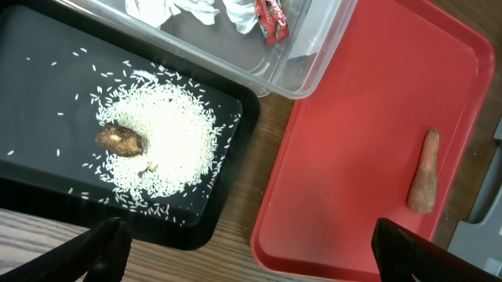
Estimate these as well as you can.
Q1. What side-to-side motion aligns the claw with the orange-brown stick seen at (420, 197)? I need it in centimeters. Tell me briefly.
A1. About 24.9 centimeters to the right, I think.

Q2. What side-to-side motion aligns the claw with the red snack wrapper? I need it in centimeters. Tell me briefly.
A2. About 2.5 centimeters to the right, I think.

Q3. What side-to-side motion aligns the claw with the black tray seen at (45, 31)? I need it in centimeters. Tell me briefly.
A3. About 19.8 centimeters to the left, I think.

